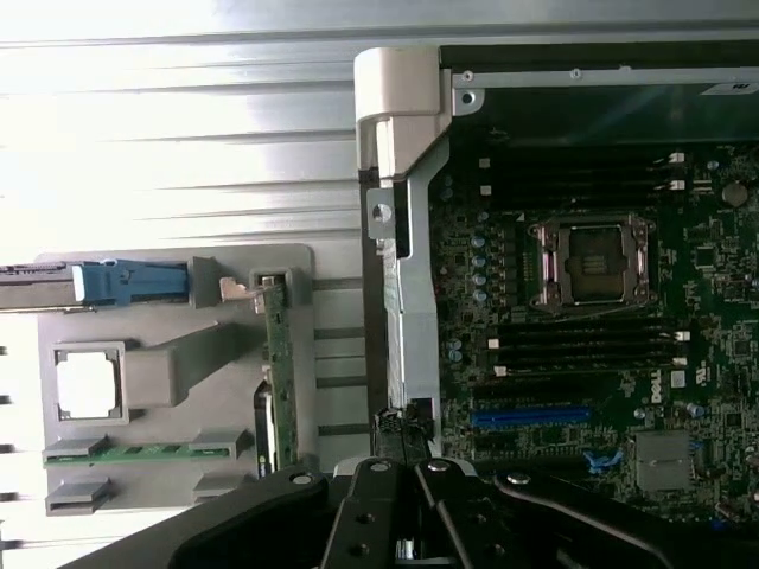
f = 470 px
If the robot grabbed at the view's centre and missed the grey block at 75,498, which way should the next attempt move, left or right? Left.
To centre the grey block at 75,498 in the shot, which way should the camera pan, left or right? Left.
